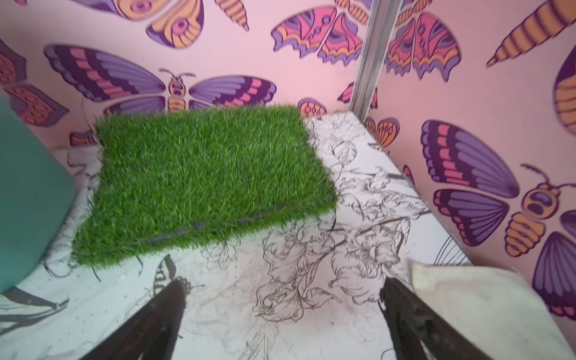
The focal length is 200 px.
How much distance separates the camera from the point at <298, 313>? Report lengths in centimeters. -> 21.3 centimeters
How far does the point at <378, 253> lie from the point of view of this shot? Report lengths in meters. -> 0.255 meters
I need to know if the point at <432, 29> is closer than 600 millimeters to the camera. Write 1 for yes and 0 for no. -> 1
